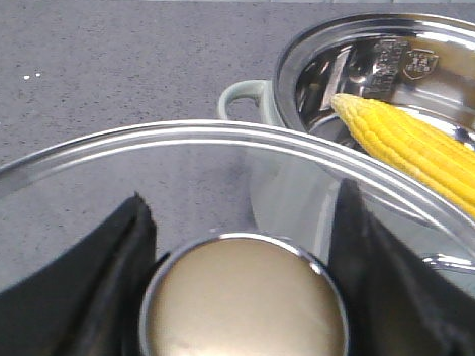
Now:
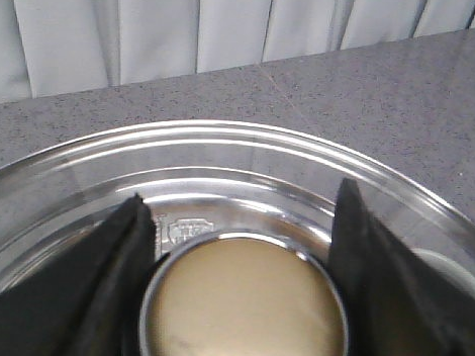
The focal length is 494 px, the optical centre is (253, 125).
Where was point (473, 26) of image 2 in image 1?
out of view
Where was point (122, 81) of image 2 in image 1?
out of view
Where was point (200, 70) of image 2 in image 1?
[394, 0]
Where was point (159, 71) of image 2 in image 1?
out of view
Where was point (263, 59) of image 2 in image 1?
out of view
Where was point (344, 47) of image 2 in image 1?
out of view
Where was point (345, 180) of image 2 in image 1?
on the gripper
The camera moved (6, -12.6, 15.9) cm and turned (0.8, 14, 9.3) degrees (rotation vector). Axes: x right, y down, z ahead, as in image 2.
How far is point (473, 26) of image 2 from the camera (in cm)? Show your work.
Match in image 1: out of view, so can't triangulate
Depth ~ 81.6 cm
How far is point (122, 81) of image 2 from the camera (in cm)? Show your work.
Match in image 1: out of view, so can't triangulate
Depth ~ 57.9 cm
